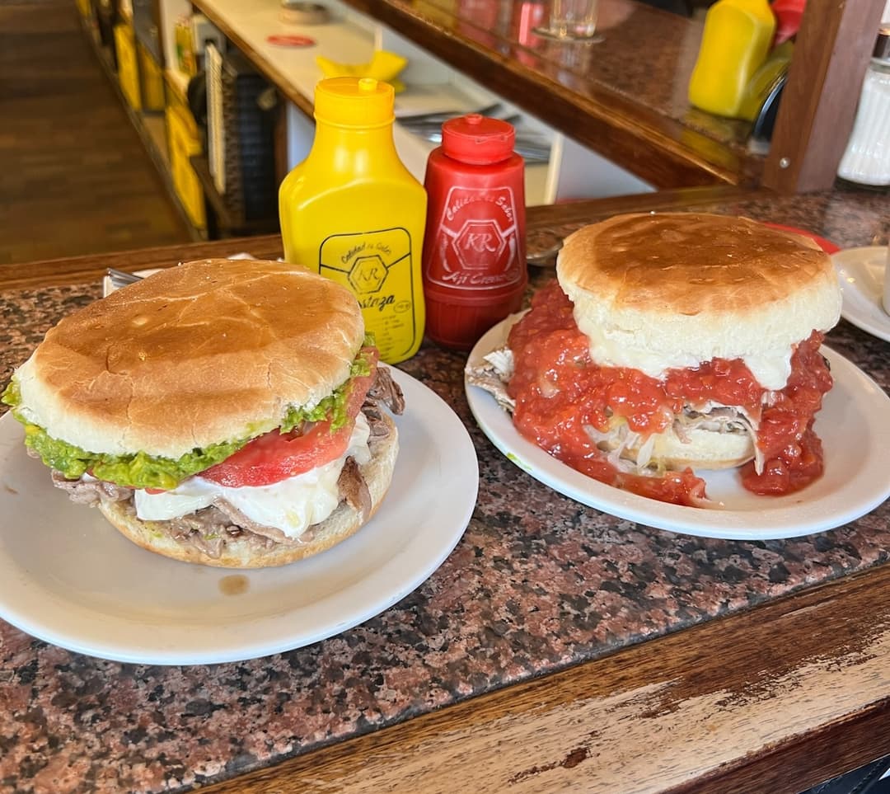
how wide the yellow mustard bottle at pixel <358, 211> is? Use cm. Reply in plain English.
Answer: About 7.1 cm across.
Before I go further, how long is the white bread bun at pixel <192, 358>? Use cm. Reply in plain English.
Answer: 13.7 cm or so.
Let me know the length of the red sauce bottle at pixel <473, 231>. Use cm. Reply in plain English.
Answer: Probably 11.8 cm.
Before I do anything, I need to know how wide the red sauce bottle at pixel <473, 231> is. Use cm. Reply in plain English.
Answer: Just about 5.0 cm.
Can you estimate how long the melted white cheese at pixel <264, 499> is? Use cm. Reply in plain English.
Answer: That's around 9.5 cm.
